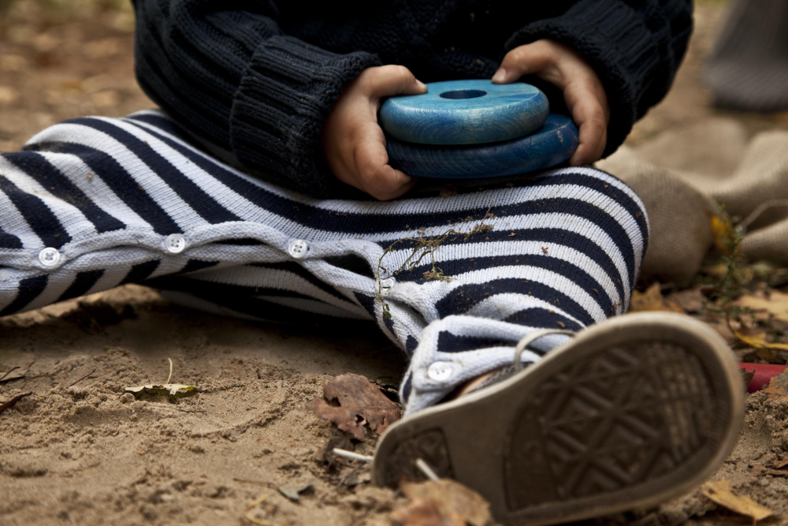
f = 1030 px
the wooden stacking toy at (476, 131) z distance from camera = 412 millimeters
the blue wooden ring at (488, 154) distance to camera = 418 millimeters
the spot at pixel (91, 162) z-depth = 446 millimeters
